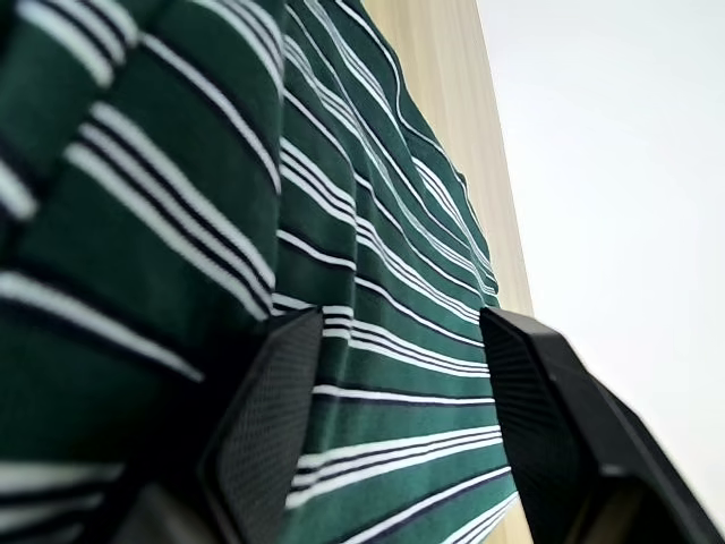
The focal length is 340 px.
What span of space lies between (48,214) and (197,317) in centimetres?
3.5

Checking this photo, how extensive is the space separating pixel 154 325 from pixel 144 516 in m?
0.040

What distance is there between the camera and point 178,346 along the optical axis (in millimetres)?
81

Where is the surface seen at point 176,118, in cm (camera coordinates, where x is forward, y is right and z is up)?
(8.2, -4.5, 4.1)

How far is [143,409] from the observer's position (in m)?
0.077

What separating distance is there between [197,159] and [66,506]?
80 millimetres

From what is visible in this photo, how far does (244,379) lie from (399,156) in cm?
17.8

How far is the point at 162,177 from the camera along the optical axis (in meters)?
0.080

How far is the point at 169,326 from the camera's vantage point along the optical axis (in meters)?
0.080

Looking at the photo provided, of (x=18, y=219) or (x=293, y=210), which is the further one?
(x=293, y=210)

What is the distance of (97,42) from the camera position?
0.072 meters

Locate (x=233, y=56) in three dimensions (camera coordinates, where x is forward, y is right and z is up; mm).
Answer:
(92, -35, 62)

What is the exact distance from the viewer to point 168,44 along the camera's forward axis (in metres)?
0.081

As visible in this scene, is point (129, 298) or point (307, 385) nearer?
point (129, 298)

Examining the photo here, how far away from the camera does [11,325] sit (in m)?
0.077

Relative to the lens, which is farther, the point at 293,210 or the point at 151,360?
the point at 293,210

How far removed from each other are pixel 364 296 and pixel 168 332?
0.250 feet

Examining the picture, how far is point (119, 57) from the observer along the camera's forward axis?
0.075 meters

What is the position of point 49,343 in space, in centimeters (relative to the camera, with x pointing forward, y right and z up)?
(7.7, -7.2, -1.2)

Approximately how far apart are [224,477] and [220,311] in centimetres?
3.9

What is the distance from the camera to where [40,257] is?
63 mm
